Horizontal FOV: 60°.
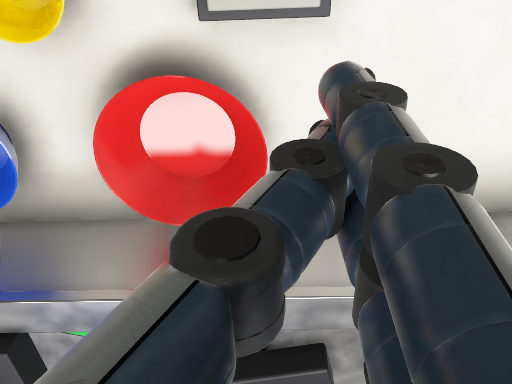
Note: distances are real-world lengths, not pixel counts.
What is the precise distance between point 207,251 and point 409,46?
43.2 centimetres

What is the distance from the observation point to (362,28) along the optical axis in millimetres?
434

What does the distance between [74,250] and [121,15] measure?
27.5 centimetres

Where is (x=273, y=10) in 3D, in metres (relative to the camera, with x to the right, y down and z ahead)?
(0.016, -0.163, 0.397)

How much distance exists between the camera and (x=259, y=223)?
81 mm

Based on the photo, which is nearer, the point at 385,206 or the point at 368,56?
the point at 385,206

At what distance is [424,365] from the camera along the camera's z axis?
5.2 cm

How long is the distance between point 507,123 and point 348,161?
18.80 inches

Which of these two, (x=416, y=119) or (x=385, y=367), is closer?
(x=385, y=367)

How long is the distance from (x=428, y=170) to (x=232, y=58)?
1.328 feet

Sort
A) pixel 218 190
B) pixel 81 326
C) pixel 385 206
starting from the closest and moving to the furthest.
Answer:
pixel 385 206
pixel 81 326
pixel 218 190

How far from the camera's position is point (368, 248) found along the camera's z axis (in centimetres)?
8.4

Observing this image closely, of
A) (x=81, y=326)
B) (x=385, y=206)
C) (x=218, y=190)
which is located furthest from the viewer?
(x=218, y=190)

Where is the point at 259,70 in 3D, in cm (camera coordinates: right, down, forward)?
(0.4, -12.6, 45.9)

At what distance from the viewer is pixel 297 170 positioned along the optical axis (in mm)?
96

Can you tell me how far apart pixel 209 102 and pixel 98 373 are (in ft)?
1.430

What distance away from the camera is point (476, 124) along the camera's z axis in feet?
1.610

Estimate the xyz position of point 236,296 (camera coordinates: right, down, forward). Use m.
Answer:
(-0.003, 0.017, 0.072)

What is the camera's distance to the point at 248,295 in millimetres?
72

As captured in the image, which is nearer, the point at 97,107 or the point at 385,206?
the point at 385,206

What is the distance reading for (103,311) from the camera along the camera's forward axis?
44.6cm

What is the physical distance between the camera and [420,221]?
6.5cm

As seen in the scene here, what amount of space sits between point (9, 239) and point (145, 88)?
0.279 meters
